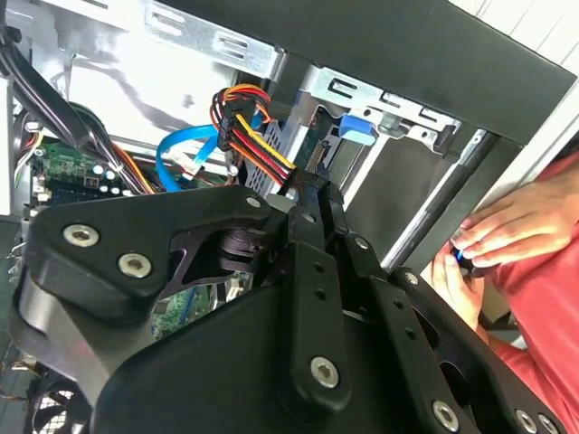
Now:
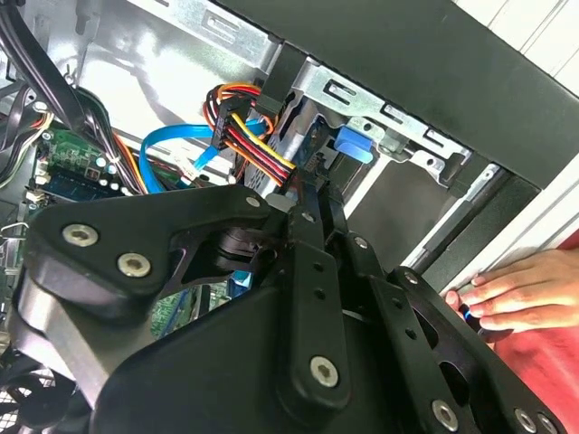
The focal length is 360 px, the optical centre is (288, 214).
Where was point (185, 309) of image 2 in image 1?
[202, 294]
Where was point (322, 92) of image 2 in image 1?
[327, 90]
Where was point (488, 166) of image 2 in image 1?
[476, 132]
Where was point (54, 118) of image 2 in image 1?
[46, 135]
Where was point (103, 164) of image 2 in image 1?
[100, 171]
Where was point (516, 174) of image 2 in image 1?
[501, 135]
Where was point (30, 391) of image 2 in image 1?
[71, 393]
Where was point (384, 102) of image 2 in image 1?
[382, 91]
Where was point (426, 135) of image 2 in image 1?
[421, 113]
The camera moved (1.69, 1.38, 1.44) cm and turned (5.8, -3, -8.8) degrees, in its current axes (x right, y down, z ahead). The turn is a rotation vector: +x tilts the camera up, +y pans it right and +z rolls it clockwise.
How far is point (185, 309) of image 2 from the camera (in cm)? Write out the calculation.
Same point in image 1: (202, 294)
Lens distortion: small
Corrected for the turn = (202, 294) rotated by (-5.8, 3, 8.8) degrees = (206, 319)
Shift in x = 206 - 185 = 21 px
Pixels from centre = 206 - 288 = -82 px
Depth = (focal length × move right - pixels from centre × move ahead) / shift = (360 × 1.69 - (-82) × 1.44) / 21 = (608.4 - (-118.08)) / 21 = 726.48 / 21 = 34.6 cm
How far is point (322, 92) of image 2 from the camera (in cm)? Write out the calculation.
Same point in image 1: (327, 90)
Lens distortion: small
Corrected for the turn = (327, 90) rotated by (-5.8, 3, 8.8) degrees = (360, 137)
Shift in y = 137 - 92 = 45 px
Pixels from centre = 137 - 214 = -77 px
Depth = (focal length × move down - pixels from centre × move ahead) / shift = (360 × 1.38 - (-77) × 1.44) / 45 = (496.8 - (-110.88)) / 45 = 607.68 / 45 = 13.5 cm
